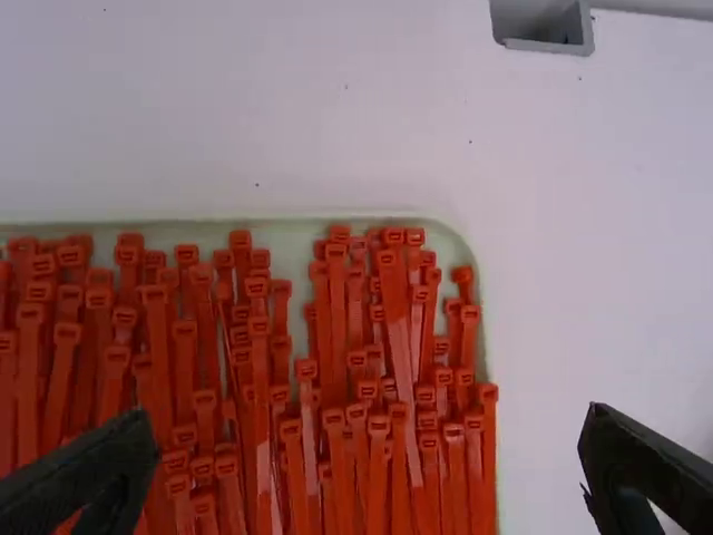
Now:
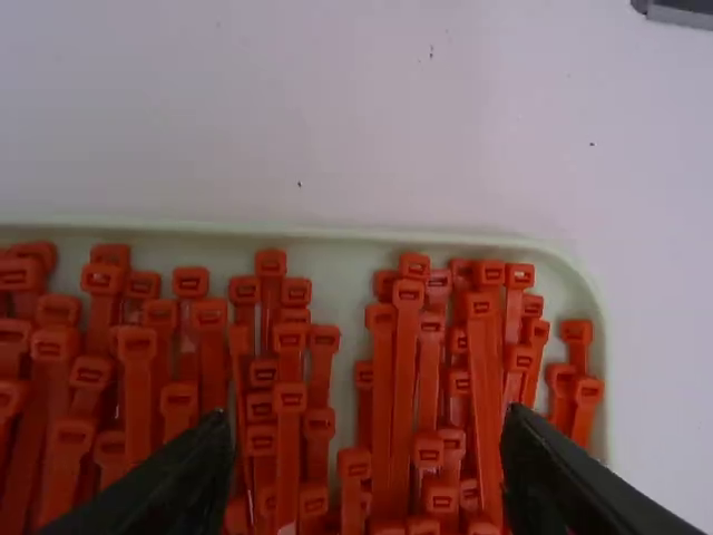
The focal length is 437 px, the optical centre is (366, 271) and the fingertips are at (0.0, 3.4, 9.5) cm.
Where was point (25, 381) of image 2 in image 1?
[81, 324]
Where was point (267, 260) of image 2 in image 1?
[238, 237]
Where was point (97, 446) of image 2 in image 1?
[133, 364]
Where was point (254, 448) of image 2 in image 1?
[237, 361]
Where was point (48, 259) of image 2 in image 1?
[89, 245]
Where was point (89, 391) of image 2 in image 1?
[125, 328]
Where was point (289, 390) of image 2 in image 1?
[258, 320]
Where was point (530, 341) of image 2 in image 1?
[427, 282]
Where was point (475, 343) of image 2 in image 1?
[385, 285]
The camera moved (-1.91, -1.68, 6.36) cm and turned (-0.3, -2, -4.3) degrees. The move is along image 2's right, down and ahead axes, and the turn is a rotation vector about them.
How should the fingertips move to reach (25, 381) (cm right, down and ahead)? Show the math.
In image 1: (81, 324)
Lens distortion: small
Without the rotation = (81, 324) rotated by (0.3, 2, 4.3) degrees = (99, 300)
Parallax in y = 300 - 381 = -81 px
Pixels from centre = 300 - 271 = 29 px
Depth = (focal length · move down - pixels from centre · move ahead) / parallax = (437 · (-1.68) - 29 · 6.36) / (-81) = (-734.16 - 184.44) / (-81) = -918.6 / (-81) = 11.3 cm
Right of the camera ≈ -9.0 cm
Down from the camera ≈ 2.9 cm
Offset = (right, down, depth) - fingertips = (-9.0, 2.9, 11.3) - (0.0, 3.4, 9.5) = (-9.0, -0.5, 1.8) cm
Between the fingers? no
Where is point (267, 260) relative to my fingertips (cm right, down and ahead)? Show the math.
In image 1: (238, 237)
Lens distortion: small
Without the rotation = (238, 237) rotated by (0.3, 2, 4.3) degrees = (257, 226)
Parallax in y = 226 - 260 = -34 px
Pixels from centre = 226 - 271 = -45 px
Depth = (focal length · move down - pixels from centre · move ahead) / parallax = (437 · (-1.68) - (-45) · 6.36) / (-34) = (-734.16 - (-286.2)) / (-34) = -447.96 / (-34) = 13.2 cm
Right of the camera = (x - centre x) · depth / focal length = (267 - 366) · 13.2 / 437 = -3.0 cm
Down from the camera = (y - centre y) · depth / focal length = (260 - 271) · 13.2 / 437 = -0.3 cm
Offset = (right, down, depth) - fingertips = (-3.0, -0.3, 13.2) - (0.0, 3.4, 9.5) = (-3.0, -3.7, 3.7) cm
Between the fingers? no
